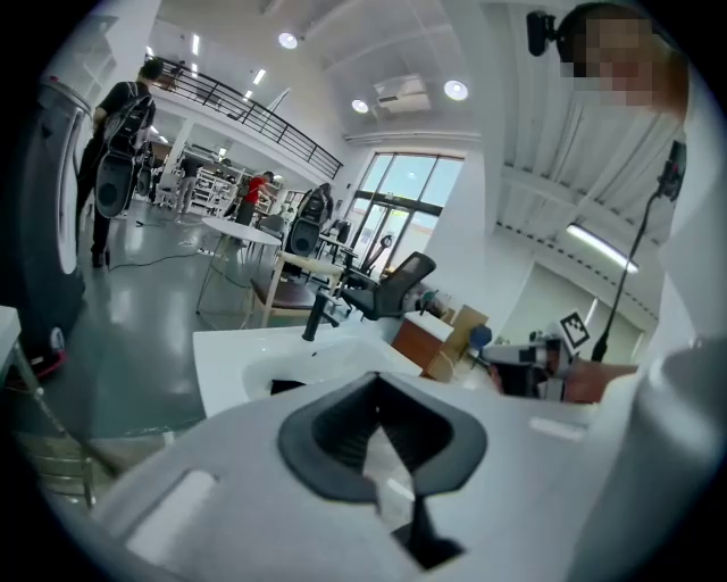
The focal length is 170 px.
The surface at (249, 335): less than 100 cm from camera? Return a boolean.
true
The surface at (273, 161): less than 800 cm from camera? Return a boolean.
true
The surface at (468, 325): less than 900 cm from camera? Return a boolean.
true
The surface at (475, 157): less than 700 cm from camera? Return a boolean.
true
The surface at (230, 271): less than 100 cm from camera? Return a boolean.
false
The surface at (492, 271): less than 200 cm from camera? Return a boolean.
false
